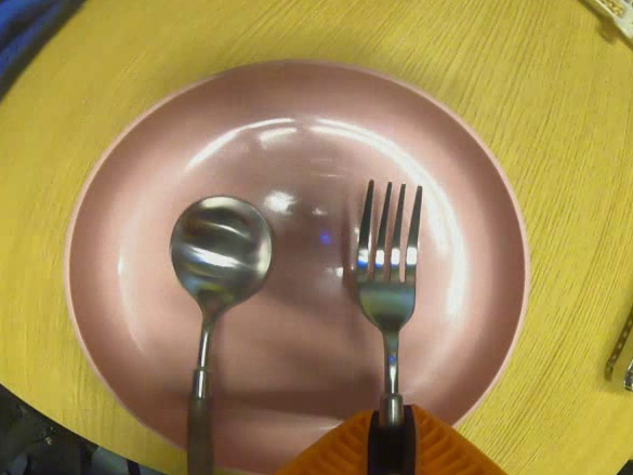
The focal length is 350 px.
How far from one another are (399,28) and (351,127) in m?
0.09

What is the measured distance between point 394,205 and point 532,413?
0.613ft

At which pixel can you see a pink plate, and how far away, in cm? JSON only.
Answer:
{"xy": [152, 197], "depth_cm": 15.1}

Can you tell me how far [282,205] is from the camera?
15.8 centimetres

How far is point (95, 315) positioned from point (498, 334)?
0.622 feet

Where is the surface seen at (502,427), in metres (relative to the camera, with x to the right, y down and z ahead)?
(0.115, 0.142, 0.175)

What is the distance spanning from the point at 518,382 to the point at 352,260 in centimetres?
14.0

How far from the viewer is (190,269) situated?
0.14m

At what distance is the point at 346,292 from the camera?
16.0 cm

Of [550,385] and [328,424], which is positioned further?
[550,385]

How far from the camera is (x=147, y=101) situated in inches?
6.38

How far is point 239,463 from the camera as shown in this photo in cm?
13.6

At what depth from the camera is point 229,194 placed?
0.16 meters

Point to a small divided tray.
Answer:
(623, 12)

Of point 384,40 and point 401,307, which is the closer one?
point 401,307

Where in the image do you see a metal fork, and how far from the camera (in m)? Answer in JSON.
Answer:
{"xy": [388, 262], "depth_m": 0.140}

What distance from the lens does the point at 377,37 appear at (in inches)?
6.78

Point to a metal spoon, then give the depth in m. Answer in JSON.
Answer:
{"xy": [219, 253], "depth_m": 0.136}

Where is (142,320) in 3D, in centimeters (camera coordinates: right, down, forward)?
(-8.5, 4.1, 15.1)

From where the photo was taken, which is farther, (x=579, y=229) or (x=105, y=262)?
(x=579, y=229)

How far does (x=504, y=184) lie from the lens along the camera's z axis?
13.9cm
